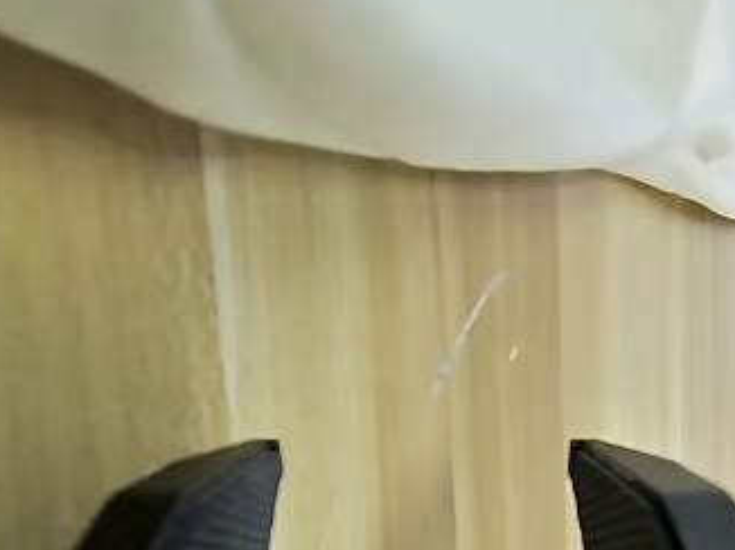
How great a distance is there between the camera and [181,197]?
0.099 metres

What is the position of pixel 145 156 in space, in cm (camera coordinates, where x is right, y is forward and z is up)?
(-2.9, 9.5, 1.5)

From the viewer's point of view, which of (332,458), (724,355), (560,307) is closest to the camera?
(332,458)

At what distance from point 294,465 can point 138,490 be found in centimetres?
4.1

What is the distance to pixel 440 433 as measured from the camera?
0.457ft

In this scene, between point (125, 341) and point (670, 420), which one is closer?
point (125, 341)

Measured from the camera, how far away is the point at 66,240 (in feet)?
0.287

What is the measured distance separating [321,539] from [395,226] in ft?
0.195

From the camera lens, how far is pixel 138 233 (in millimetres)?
94

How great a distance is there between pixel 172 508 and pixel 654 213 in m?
0.168

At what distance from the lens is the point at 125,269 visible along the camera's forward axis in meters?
0.093

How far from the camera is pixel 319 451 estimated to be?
0.383ft

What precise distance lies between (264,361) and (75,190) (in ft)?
0.123

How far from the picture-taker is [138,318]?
0.307 ft

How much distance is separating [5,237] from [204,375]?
32mm

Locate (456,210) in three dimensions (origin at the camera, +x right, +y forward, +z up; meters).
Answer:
(0.018, 0.144, 0.012)

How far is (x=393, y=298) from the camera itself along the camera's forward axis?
0.430ft

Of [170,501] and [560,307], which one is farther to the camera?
[560,307]

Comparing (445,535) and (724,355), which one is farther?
(724,355)

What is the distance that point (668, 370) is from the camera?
211 mm

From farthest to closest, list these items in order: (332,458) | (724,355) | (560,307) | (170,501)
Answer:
(724,355) → (560,307) → (332,458) → (170,501)

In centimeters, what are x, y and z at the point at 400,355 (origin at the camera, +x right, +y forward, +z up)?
(0.6, 13.2, -1.5)

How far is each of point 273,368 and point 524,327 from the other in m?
0.072
